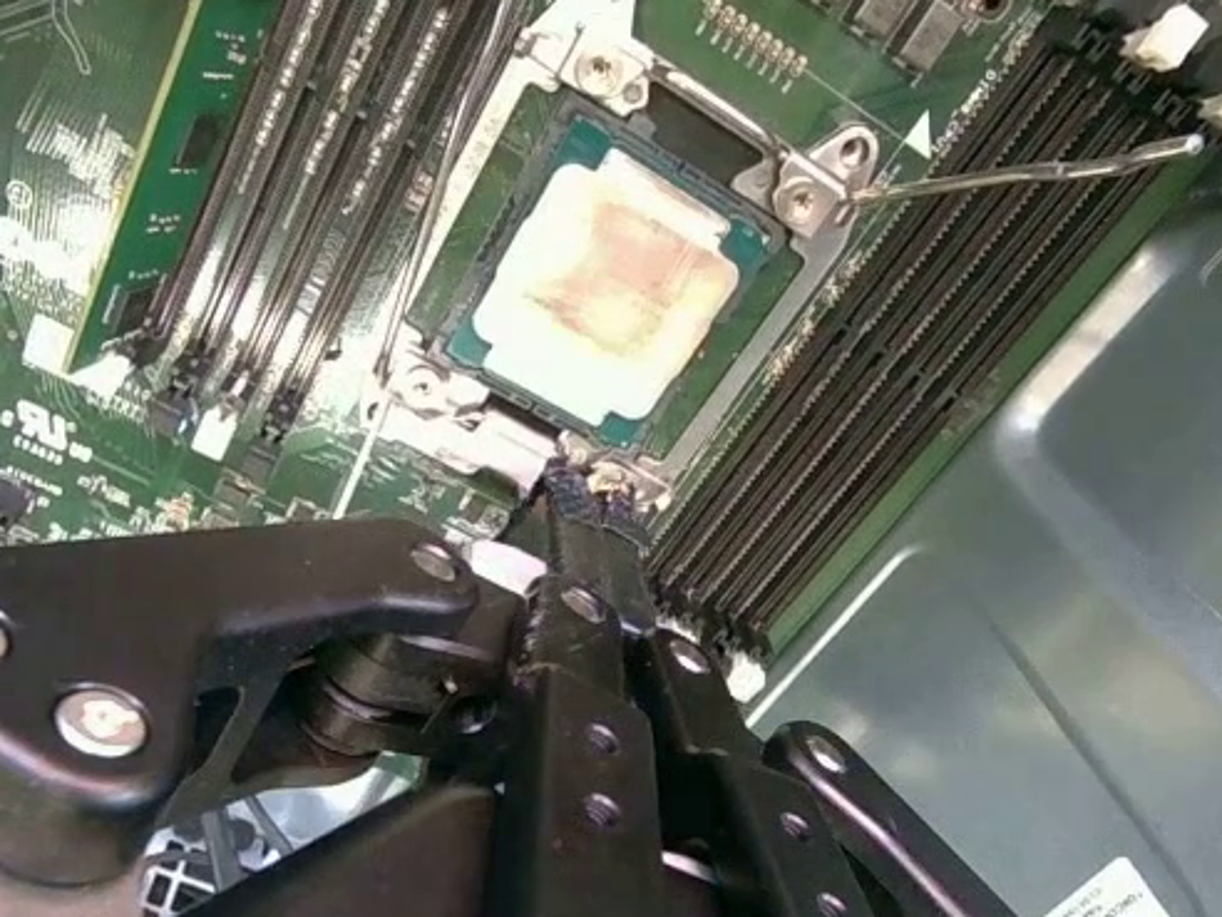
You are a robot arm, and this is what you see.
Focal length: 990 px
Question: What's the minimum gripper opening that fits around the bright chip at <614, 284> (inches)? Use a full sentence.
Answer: From the image, the width of the bright chip at <614, 284> is estimated at 1.7 inches.

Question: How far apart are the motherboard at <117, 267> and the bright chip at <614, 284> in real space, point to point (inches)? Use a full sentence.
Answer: Going straight from the motherboard at <117, 267> to the bright chip at <614, 284> covers 3.6 inches.

